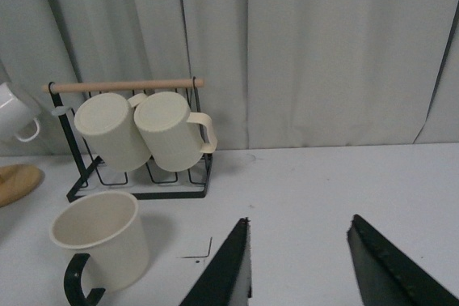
gap between jaw tips and the cup at pixel (101, 248)? (in inches) Return JSON.
Answer:
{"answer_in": 11.6}
